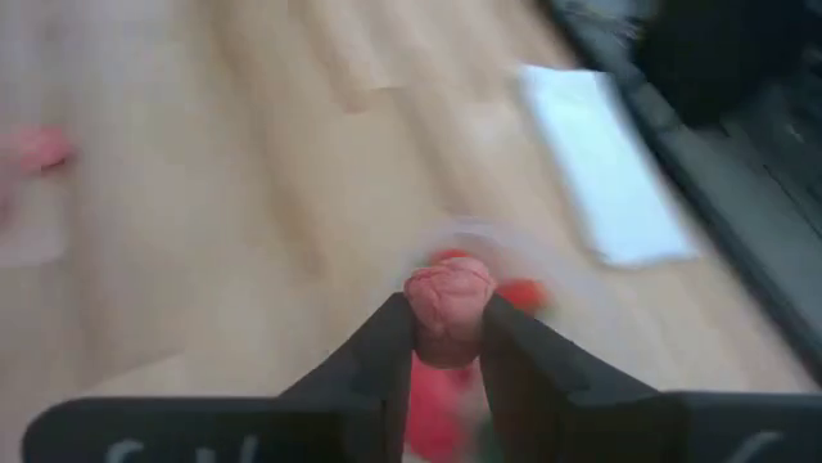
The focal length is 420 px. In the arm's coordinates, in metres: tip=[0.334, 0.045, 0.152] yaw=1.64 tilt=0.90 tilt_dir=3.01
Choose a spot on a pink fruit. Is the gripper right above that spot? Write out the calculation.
Pink fruit: pixel (448, 306)
Going straight down, the gripper lands at: (447, 303)
Offset right in the image ≈ -0.003 m
Offset up in the image ≈ -0.005 m
Image right, in the arm's axes = (cos(yaw), sin(yaw)) = (cos(1.64), sin(1.64)) = (-0.069, 0.998)
Image up, in the arm's axes = (-sin(yaw), cos(yaw)) = (-0.998, -0.069)
Move = offset right × image right + offset up × image up = -0.003 × (-0.069, 0.998) + (-0.005) × (-0.998, -0.069) = (0.005, -0.003) m
Goal = tip + move = (0.334, 0.045) + (0.005, -0.003) = (0.339, 0.042) m
Length of the move = √(0.005² + (-0.003)²) = 0.006 m
Lined up (within 0.02 m)? 0.006 < 0.02, so yes
